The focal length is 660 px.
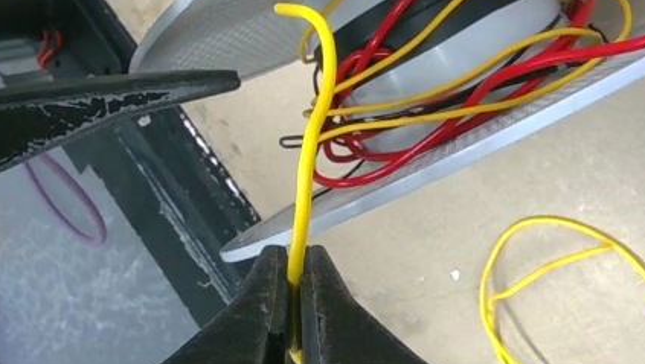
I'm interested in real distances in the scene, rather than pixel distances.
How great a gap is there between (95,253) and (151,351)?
0.094 meters

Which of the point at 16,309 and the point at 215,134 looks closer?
the point at 215,134

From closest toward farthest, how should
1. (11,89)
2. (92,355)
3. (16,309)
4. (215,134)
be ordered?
(11,89)
(215,134)
(92,355)
(16,309)

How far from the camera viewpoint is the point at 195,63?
0.670 ft

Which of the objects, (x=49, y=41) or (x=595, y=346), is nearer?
(x=595, y=346)

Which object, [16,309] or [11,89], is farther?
[16,309]

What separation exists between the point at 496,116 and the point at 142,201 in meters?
0.358

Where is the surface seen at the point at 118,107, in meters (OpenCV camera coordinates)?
(-0.047, -0.017, 0.151)

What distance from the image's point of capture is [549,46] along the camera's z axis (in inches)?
7.73

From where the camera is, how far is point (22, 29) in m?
0.468

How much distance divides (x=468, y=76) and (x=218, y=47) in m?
0.075

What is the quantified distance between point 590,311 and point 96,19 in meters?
0.371

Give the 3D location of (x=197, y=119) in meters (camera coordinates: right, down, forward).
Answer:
(-0.085, -0.042, 0.448)

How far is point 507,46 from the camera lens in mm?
194

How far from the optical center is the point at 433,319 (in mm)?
391

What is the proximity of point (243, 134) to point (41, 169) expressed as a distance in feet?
0.743

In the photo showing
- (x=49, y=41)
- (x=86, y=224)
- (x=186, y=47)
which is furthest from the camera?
(x=86, y=224)

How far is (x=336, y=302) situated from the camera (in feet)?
0.342

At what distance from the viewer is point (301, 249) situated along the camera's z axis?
0.126 meters

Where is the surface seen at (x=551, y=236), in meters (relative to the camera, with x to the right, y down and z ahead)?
(0.115, 0.028, 0.337)

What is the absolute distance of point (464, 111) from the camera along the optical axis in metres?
0.193

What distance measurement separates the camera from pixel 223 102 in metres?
0.432

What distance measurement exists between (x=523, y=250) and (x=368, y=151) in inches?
6.68
